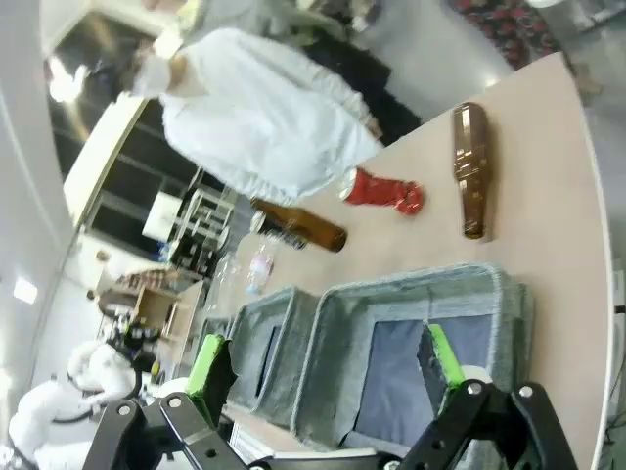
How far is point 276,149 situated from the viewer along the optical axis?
3.450ft

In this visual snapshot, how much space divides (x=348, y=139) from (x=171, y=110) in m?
0.558

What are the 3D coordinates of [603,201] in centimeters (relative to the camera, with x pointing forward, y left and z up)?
(27.2, -29.2, 4.2)

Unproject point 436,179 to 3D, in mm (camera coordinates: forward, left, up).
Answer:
(516, -188, 97)

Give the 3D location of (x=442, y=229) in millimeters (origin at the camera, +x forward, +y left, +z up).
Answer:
(470, -178, 19)

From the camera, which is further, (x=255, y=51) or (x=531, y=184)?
(x=255, y=51)

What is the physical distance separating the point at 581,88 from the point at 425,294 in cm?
144.2

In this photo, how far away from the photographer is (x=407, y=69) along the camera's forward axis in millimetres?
2522

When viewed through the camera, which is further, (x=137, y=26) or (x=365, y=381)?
(x=137, y=26)

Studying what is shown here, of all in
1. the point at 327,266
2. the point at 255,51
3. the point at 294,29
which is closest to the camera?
the point at 327,266

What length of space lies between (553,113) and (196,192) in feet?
15.899

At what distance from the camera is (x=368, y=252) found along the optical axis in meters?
0.601

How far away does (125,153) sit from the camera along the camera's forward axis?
425.8 cm

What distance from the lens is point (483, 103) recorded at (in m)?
0.474

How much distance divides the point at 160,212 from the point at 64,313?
194.1cm

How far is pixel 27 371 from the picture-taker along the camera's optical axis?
127.87 inches

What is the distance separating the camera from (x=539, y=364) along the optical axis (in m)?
0.280

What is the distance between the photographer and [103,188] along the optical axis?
4.210 m

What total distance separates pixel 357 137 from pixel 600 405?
961 millimetres

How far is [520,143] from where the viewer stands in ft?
1.284

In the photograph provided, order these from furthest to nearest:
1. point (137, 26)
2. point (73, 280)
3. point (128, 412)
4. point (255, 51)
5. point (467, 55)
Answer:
point (73, 280), point (137, 26), point (467, 55), point (255, 51), point (128, 412)

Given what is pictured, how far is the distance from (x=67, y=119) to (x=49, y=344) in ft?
9.503

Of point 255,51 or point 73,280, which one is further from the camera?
point 73,280
